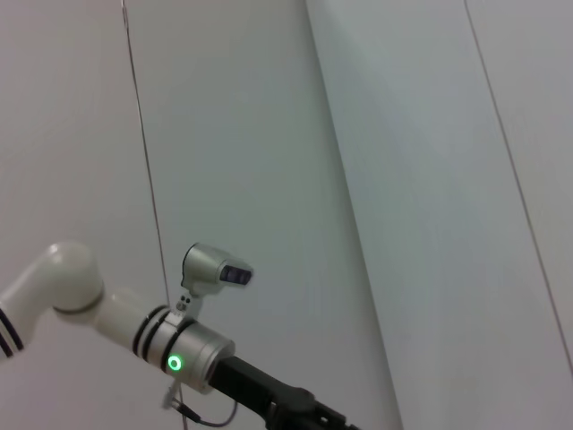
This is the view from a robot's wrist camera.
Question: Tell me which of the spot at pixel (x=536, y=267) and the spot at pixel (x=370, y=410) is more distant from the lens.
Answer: The spot at pixel (x=370, y=410)

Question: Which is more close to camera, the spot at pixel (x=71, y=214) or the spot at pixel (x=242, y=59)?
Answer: The spot at pixel (x=71, y=214)

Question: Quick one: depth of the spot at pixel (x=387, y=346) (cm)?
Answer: About 92.0 cm

